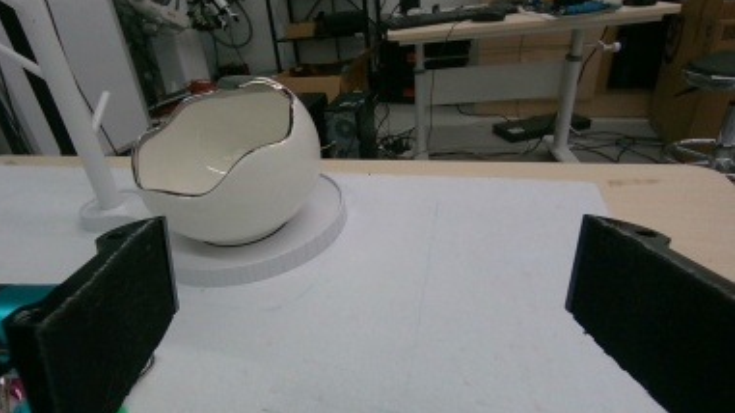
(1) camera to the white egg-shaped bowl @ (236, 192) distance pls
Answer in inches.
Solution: 10.2
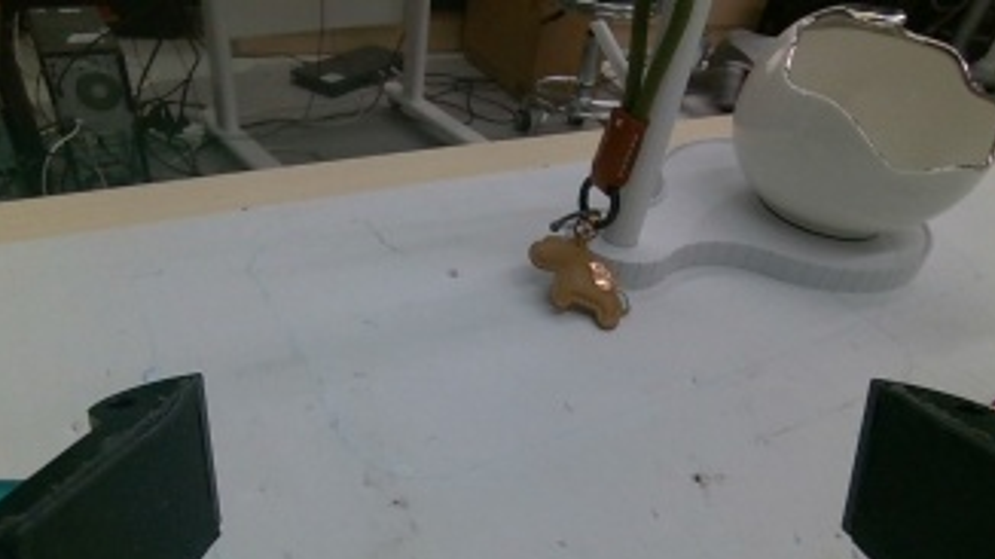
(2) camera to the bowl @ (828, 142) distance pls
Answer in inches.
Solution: 13.2
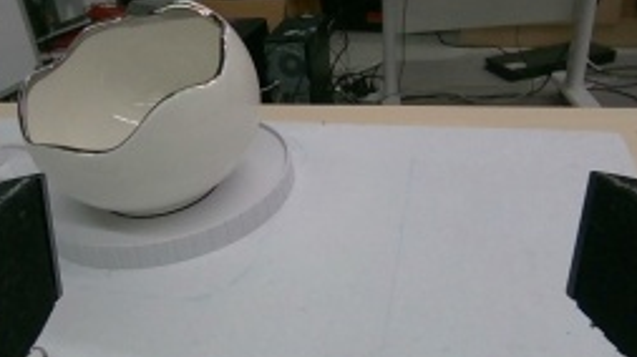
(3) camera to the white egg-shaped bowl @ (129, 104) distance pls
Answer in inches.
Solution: 14.1
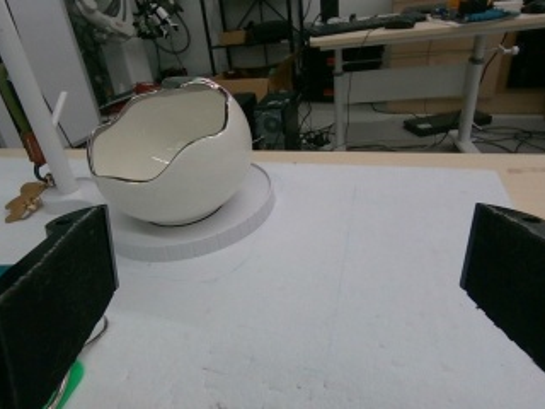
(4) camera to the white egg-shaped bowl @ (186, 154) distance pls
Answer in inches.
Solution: 10.0
